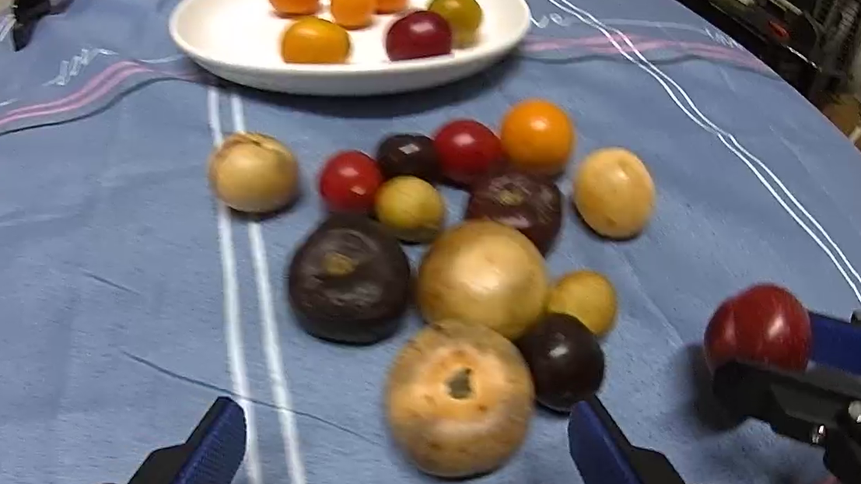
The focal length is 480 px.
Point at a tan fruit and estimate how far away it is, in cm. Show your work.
Pixel: (458, 408)
Opposite edges: (449, 480), (469, 325)
Size in pixels = sqrt((469 - 449)^2 + (480 - 325)^2) = 156 px
Physical size: about 4.4 cm
Depth = focal length * physical size / size in pixels = 480 * 4.4 / 156 = 13.5 cm
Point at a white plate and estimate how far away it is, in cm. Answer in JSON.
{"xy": [243, 47], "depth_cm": 29.3}
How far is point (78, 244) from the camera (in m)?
0.185
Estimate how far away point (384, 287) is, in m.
0.157
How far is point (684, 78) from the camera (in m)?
0.310
